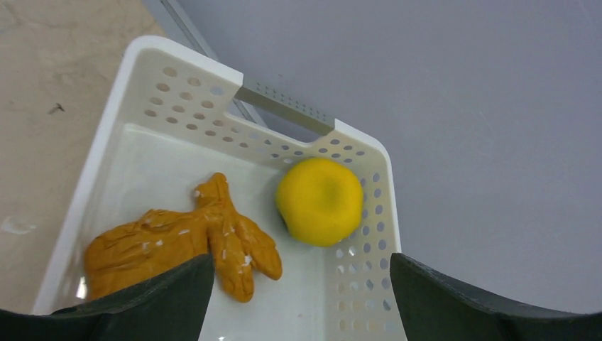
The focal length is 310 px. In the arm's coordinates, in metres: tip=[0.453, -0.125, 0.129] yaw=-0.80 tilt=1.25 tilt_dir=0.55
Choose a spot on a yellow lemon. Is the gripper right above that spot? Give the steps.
Yellow lemon: pixel (319, 192)
Where the gripper would land: (227, 274)
Gap right in the image ≈ 0.054 m
Gap up in the image ≈ 0.062 m
Image right, in the arm's axes = (cos(yaw), sin(yaw)) = (cos(-0.80), sin(-0.80)) = (0.697, -0.717)
Image up, in the arm's axes = (-sin(yaw), cos(yaw)) = (0.717, 0.697)
Move = gap right × image right + gap up × image up = 0.054 × (0.697, -0.717) + 0.062 × (0.717, 0.697) = (0.082, 0.004) m
Target = tip + move = (0.453, -0.125) + (0.082, 0.004) = (0.535, -0.121) m
Length of the move = √(0.082² + 0.004²) = 0.082 m
Lined up (within 0.02 m)? 0.082 ≥ 0.02, so no
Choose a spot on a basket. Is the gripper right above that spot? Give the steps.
Basket: pixel (170, 138)
Where the gripper would land: (227, 274)
Gap right in the image ≈ -0.053 m
Gap up in the image ≈ 0.099 m
Image right, in the arm's axes = (cos(yaw), sin(yaw)) = (cos(-0.80), sin(-0.80)) = (0.697, -0.717)
Image up, in the arm's axes = (-sin(yaw), cos(yaw)) = (0.717, 0.697)
Move = gap right × image right + gap up × image up = -0.053 × (0.697, -0.717) + 0.099 × (0.717, 0.697) = (0.034, 0.107) m
Target = tip + move = (0.453, -0.125) + (0.034, 0.107) = (0.487, -0.018) m
Length of the move = √(0.034² + 0.107²) = 0.112 m
Lined up (within 0.02 m)? 0.112 ≥ 0.02, so no
